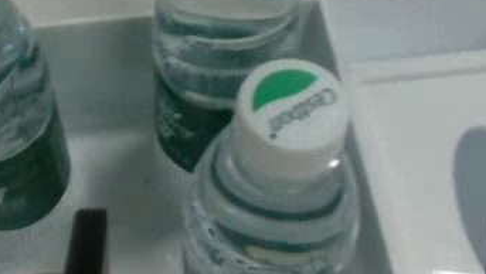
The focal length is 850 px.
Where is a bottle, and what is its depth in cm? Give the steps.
Location: (272, 205)
Edge pixels: (184, 210), (357, 213)
Span in pixels = √((357 - 184)² + (213 - 210)²) = 173 px
Actual span ≈ 5.7 cm
Distance from the camera = focal length · actual span / span in pixels = 850 · 5.7 / 173 = 28.0 cm
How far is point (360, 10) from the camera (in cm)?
40.4
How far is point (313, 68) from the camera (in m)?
0.254
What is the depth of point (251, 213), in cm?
26.5
